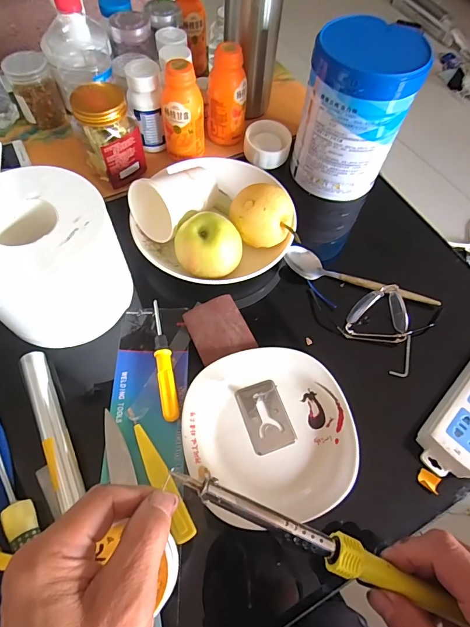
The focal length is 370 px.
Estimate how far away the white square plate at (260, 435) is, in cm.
35.8
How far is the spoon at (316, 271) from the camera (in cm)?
45.1
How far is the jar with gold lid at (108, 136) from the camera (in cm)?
47.1
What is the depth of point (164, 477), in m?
0.331
